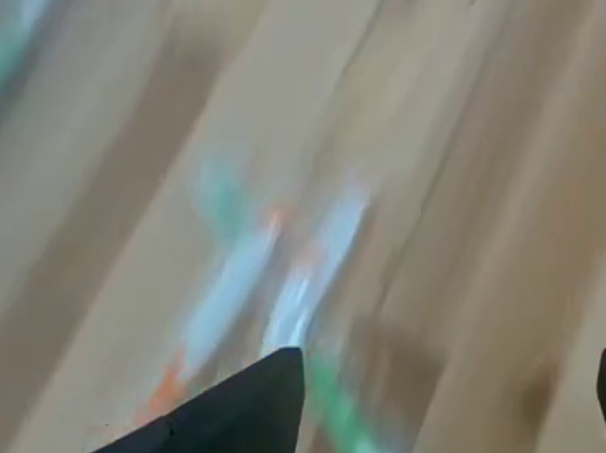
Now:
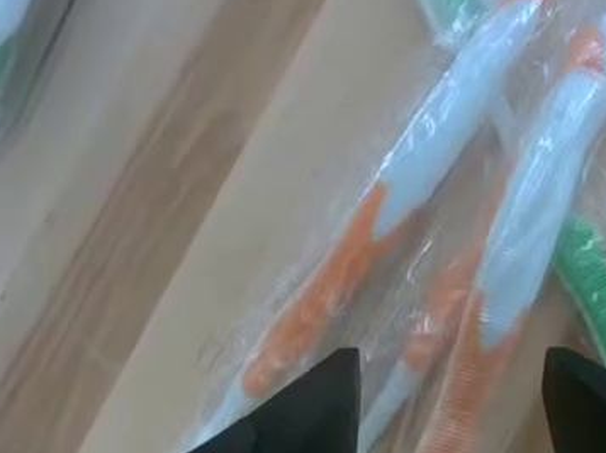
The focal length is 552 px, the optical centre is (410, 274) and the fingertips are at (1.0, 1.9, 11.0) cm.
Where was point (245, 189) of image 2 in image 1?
[87, 346]
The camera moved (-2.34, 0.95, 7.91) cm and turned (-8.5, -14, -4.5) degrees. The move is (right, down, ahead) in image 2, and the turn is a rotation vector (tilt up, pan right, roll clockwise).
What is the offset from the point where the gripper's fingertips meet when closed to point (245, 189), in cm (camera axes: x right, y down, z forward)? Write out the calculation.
In image 1: (87, 346)
Lens distortion: small
Without the rotation = (87, 346) rotated by (8.5, 14, 4.5) degrees = (248, 242)
Disparity in y = 242 − 189 = 53 px
Pixels from centre = 242 − 274 = -32 px
Depth = (focal length × move down − pixels from centre × move ahead) / disparity = (552 × 0.95 − (-32) × 7.91) / 53 = (524.4 − (-253.12)) / 53 = 777.52 / 53 = 14.7 cm
Right of the camera = (x − centre x) × depth / focal length = (245 − 410) × 14.7 / 552 = -4.4 cm
Down from the camera = (y − centre y) × depth / focal length = (189 − 274) × 14.7 / 552 = -2.3 cm
From the fingertips = (right, down, depth) − fingertips = (-4.4, -2.3, 14.7) − (1.0, 1.9, 11.0) = (-5.4, -4.2, 3.7) cm
Would closing now pinch that exact spot? no
